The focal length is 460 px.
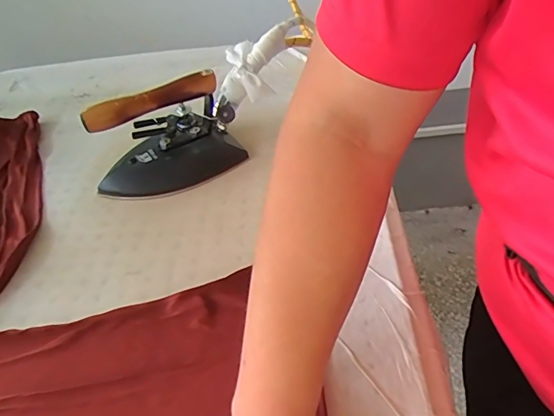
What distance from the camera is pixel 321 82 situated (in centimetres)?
29.6

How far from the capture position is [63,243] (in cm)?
54.9

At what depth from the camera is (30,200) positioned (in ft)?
1.97

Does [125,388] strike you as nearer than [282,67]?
Yes

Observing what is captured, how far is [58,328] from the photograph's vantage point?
1.475 feet

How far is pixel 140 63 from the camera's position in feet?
2.88

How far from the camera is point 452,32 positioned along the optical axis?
0.25 metres

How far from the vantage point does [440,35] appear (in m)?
0.25

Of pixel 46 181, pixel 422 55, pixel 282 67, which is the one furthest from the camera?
pixel 282 67

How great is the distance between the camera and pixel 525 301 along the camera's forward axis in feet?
1.05

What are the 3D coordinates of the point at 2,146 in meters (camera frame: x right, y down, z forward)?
(-0.419, -0.093, 0.695)

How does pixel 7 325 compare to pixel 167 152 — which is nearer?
pixel 7 325

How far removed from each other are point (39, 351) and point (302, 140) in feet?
1.09

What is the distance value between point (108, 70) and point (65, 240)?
43.2 cm

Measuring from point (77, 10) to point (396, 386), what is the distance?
0.73 meters

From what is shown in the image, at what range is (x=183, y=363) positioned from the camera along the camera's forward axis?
41.4 centimetres

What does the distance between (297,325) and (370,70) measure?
6.69 inches

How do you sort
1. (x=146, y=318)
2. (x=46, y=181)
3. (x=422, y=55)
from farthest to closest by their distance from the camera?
1. (x=46, y=181)
2. (x=146, y=318)
3. (x=422, y=55)

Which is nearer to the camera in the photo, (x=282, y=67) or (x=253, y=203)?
(x=253, y=203)

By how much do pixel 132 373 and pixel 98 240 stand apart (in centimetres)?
18.5

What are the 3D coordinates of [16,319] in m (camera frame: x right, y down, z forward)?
(-0.263, 0.113, 0.460)

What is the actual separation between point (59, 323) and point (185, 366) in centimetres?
14.6

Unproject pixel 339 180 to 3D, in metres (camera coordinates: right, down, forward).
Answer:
(0.042, -0.019, 0.307)
